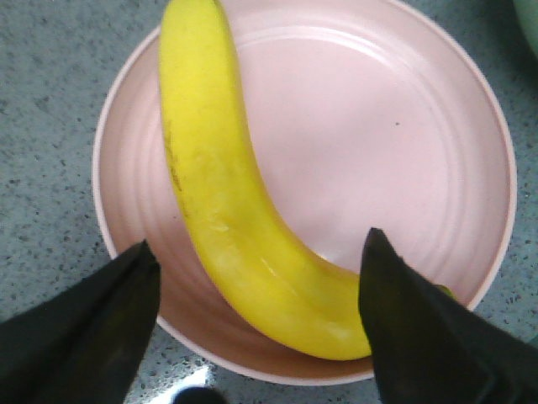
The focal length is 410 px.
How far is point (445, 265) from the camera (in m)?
0.202
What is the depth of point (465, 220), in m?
0.206
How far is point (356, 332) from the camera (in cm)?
15.7
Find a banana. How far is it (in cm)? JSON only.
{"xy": [298, 298], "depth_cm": 15.5}
